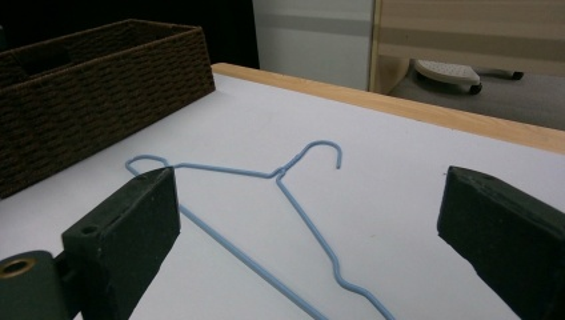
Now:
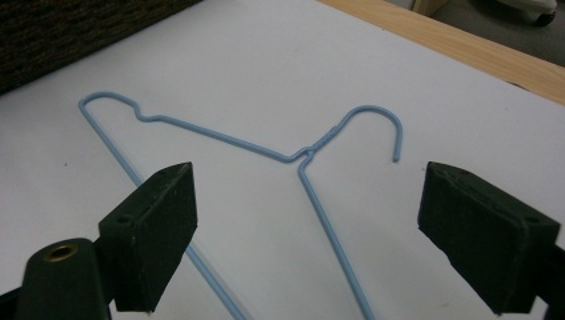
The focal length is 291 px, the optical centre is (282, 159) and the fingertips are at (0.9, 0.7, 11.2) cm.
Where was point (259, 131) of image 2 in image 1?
[248, 163]
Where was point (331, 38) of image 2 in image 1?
[291, 107]
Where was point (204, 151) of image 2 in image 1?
[212, 179]
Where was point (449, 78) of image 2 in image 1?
[371, 119]
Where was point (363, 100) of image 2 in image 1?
[314, 138]
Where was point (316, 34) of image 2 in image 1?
[281, 106]
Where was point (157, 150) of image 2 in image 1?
[182, 182]
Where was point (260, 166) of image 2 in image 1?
[250, 182]
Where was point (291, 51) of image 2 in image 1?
[265, 118]
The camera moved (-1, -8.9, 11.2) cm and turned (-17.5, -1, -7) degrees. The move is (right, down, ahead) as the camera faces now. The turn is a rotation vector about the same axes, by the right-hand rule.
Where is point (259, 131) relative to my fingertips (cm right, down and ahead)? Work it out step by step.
Same point in image 1: (248, 163)
Lens distortion: small
With the camera's turn undone = (248, 163) rotated by (17.5, 1, 7) degrees = (257, 68)
Shift in y = 68 - 131 = -63 px
Pixels from centre = 68 - 159 = -91 px
Depth = (focal length × move down - pixels from centre × move ahead) / shift = (291 × (-8.9) - (-91) × 11.2) / (-63) = (-2589.9 - (-1019.2)) / (-63) = -1570.7 / (-63) = 24.9 cm
Right of the camera = (x - centre x) × depth / focal length = (259 - 282) × 24.9 / 291 = -2.0 cm
Down from the camera = (y - centre y) × depth / focal length = (131 - 159) × 24.9 / 291 = -2.4 cm
From the fingertips = (right, down, depth) - fingertips = (-2.0, -2.4, 24.9) - (0.9, 0.7, 11.2) = (-2.9, -3.1, 13.7) cm
Between the fingers? no
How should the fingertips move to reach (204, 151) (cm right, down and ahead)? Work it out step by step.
Same point in image 1: (212, 179)
Lens distortion: small
With the camera's turn undone = (212, 179) rotated by (17.5, 1, 7) degrees = (219, 80)
Shift in y = 80 - 151 = -71 px
Pixels from centre = 80 - 159 = -79 px
Depth = (focal length × move down - pixels from centre × move ahead) / shift = (291 × (-8.9) - (-79) × 11.2) / (-71) = (-2589.9 - (-884.8)) / (-71) = -1705.1 / (-71) = 24.0 cm
Right of the camera = (x - centre x) × depth / focal length = (204 - 282) × 24.0 / 291 = -6.4 cm
Down from the camera = (y - centre y) × depth / focal length = (151 - 159) × 24.0 / 291 = -0.7 cm
From the fingertips = (right, down, depth) - fingertips = (-6.4, -0.7, 24.0) - (0.9, 0.7, 11.2) = (-7.3, -1.4, 12.8) cm
Between the fingers? no
